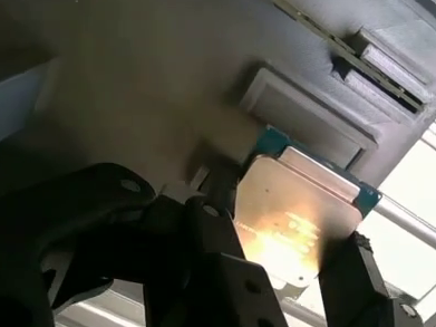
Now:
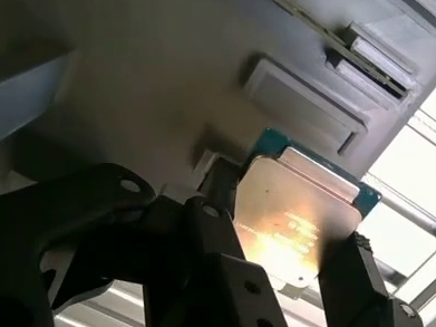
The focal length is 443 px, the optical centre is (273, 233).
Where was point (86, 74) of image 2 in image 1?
[67, 84]
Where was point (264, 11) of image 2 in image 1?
[264, 15]
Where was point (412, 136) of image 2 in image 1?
[424, 150]
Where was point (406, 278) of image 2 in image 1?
[416, 301]
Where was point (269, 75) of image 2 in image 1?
[269, 86]
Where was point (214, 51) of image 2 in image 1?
[209, 60]
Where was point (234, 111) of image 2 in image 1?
[231, 124]
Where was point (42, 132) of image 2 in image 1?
[21, 147]
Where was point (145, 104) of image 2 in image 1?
[133, 117]
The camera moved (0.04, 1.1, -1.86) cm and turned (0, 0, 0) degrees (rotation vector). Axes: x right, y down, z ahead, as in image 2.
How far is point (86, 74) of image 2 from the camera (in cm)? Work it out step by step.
Match in image 1: (67, 84)
Lens distortion: small
With the camera's turn undone = (67, 84) rotated by (0, 0, 0) degrees = (67, 84)
Disparity in x = 67 - 86 = -19 px
Pixels from centre = 67 - 273 = -206 px
Depth = (focal length * move right - pixels from centre * move ahead) / disparity = (443 * 0.04 - (-206) * (-1.86)) / (-19) = (17.72 - 383.16) / (-19) = -365.44 / (-19) = 19.2 cm
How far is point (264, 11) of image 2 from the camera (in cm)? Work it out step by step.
Match in image 1: (264, 15)
Lens distortion: small
With the camera's turn undone = (264, 15) rotated by (0, 0, 0) degrees = (264, 15)
Disparity in y = 15 - 11 = 4 px, too small to triangulate
Depth by eye: about 18.4 cm
